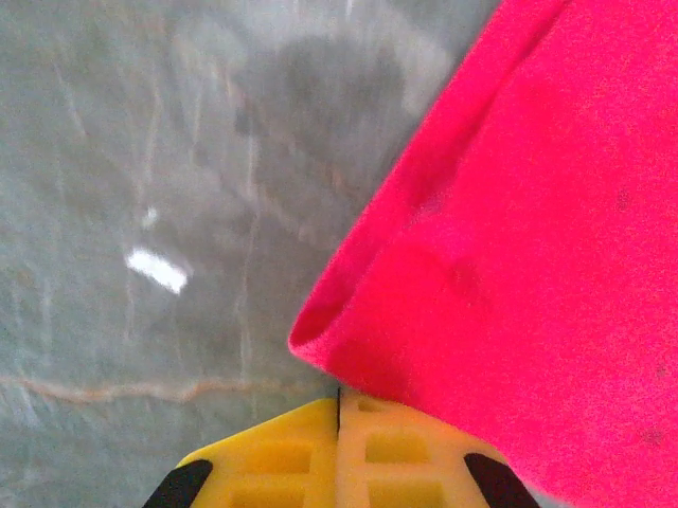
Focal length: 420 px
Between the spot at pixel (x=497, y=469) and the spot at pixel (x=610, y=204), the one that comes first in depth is the spot at pixel (x=497, y=469).
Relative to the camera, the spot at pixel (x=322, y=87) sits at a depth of 7.3 cm.
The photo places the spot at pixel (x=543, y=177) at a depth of 7.9 cm.
